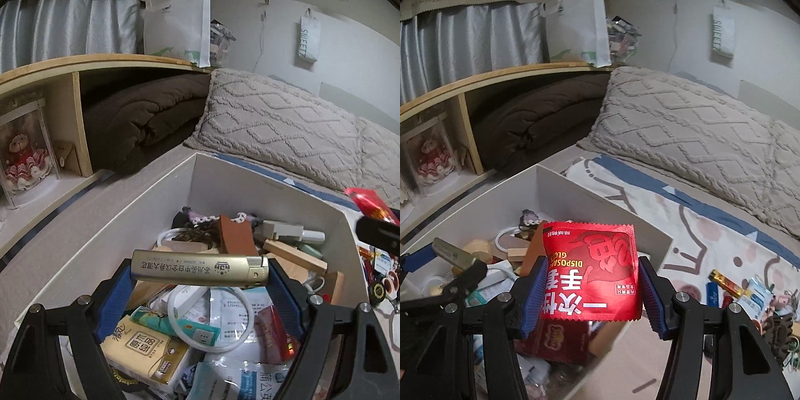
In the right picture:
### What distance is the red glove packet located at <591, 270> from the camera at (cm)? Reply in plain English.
The red glove packet located at <591, 270> sits 10.0 cm from the camera.

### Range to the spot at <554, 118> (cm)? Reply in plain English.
The depth of the spot at <554, 118> is 51.5 cm.

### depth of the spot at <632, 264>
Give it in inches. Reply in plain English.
The spot at <632, 264> has a depth from the camera of 4.2 in.

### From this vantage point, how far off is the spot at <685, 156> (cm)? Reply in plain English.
The spot at <685, 156> has a depth from the camera of 53.1 cm.

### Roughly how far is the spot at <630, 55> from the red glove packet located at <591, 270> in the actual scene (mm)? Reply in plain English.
From the spot at <630, 55> to the red glove packet located at <591, 270> it is 954 mm.

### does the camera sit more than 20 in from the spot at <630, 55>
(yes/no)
yes

